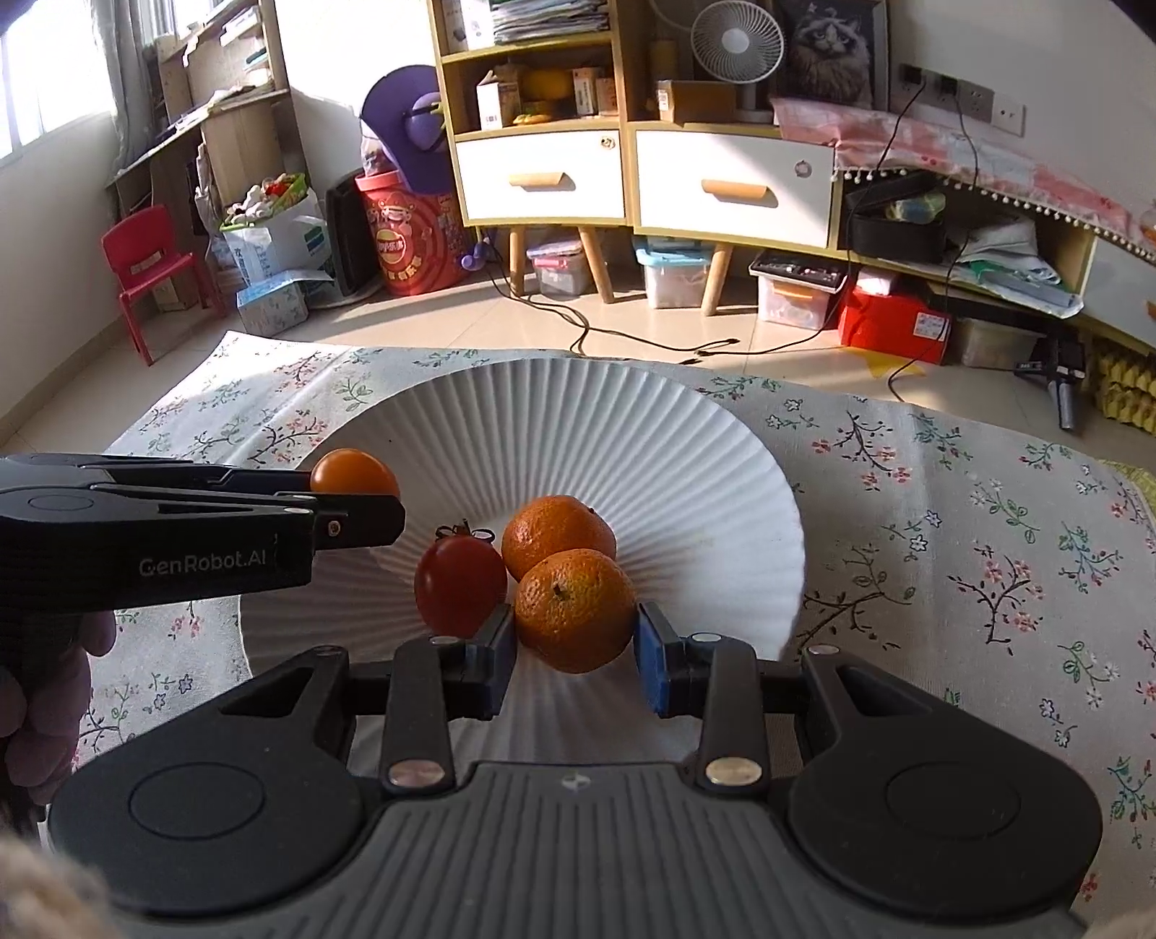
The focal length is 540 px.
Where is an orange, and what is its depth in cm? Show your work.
Location: (576, 611)
Edges: (529, 570), (624, 648)
Span in pixels = sqrt((624 - 529)**2 + (648 - 570)**2) = 123 px
Real span ~ 3.2 cm
Depth = focal length * real span / span in pixels = 540 * 3.2 / 123 = 14.0 cm
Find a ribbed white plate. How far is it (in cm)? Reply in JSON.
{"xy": [700, 510], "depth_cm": 20.1}
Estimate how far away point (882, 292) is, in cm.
82.7
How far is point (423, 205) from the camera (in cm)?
111.0
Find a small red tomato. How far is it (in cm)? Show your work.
Location: (459, 578)
Edges: (422, 620), (490, 543)
Span in pixels = sqrt((490 - 422)**2 + (620 - 543)**2) = 103 px
Real span ~ 3.6 cm
Depth = focal length * real span / span in pixels = 540 * 3.6 / 103 = 18.9 cm
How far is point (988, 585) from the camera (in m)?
0.177
